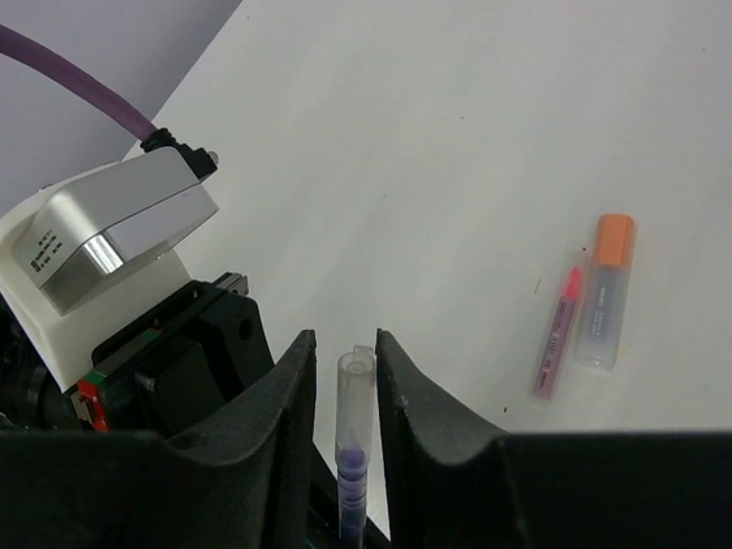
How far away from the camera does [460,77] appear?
503 mm

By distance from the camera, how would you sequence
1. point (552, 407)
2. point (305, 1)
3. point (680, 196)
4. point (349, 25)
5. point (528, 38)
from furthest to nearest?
point (305, 1)
point (349, 25)
point (528, 38)
point (680, 196)
point (552, 407)

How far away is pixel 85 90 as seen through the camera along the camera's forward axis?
145mm

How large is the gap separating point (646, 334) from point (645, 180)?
0.125 meters

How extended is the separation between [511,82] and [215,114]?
339 mm

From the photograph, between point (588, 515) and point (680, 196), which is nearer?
point (588, 515)

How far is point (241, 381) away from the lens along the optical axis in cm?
17.5

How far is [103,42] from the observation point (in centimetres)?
61.2

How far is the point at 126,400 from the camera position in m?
0.148

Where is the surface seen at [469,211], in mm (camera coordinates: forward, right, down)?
(439, 88, -53)

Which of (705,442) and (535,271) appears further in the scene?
(535,271)

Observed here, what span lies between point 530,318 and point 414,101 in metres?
0.252

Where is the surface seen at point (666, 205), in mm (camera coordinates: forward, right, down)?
(387, 226, -52)

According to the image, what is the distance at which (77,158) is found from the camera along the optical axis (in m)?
0.642

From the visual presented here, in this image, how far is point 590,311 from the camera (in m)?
0.364

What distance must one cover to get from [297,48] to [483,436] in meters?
0.609

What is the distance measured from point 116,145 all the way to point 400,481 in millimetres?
713

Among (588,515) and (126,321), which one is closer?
(588,515)

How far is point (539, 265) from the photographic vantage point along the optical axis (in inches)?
15.74

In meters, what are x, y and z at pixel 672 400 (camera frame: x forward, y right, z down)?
(0.335, 0.199, 0.082)

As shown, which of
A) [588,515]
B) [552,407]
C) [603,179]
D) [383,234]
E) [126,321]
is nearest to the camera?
[588,515]

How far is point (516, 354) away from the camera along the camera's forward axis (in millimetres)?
378

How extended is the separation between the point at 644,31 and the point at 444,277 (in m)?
0.286
